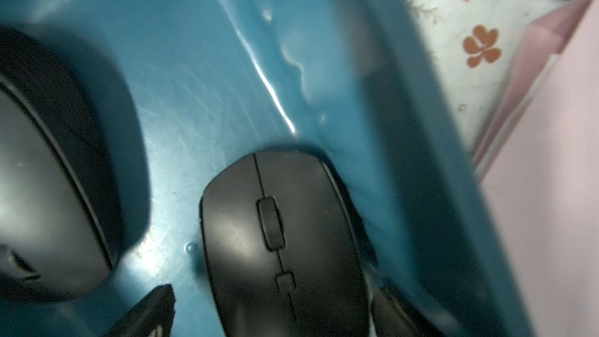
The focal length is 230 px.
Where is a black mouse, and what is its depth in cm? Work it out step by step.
Pixel: (282, 259)
Endpoints: (211, 285), (357, 251)
Size in the image = √((357 − 211)² + (285 − 251)²) = 150 px
True size ≈ 5.7 cm
Distance from the camera = focal length × true size / size in the image = 230 × 5.7 / 150 = 8.7 cm
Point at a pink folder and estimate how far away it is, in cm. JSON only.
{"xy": [549, 176], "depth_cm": 9.5}
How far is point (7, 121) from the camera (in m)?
0.071
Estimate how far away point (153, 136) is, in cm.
10.1
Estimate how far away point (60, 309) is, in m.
0.108
